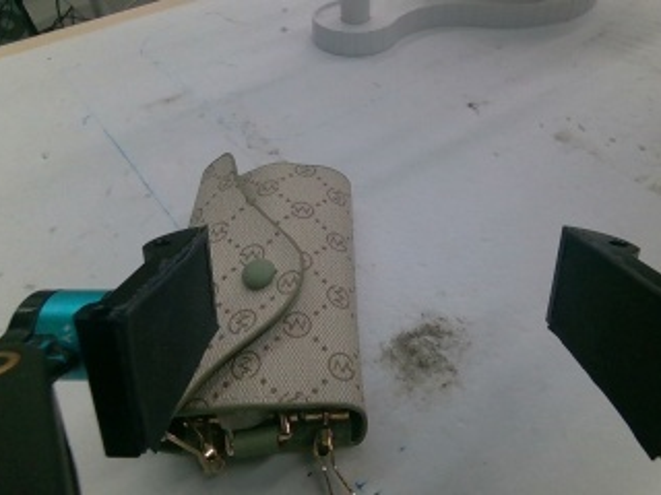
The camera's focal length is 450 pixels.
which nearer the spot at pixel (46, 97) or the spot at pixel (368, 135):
The spot at pixel (368, 135)
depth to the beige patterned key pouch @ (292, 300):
13.4 cm
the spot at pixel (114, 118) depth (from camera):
25.6 cm
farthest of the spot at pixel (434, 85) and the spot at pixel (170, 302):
The spot at pixel (434, 85)
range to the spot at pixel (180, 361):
8.3 cm
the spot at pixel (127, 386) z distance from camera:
6.8 cm
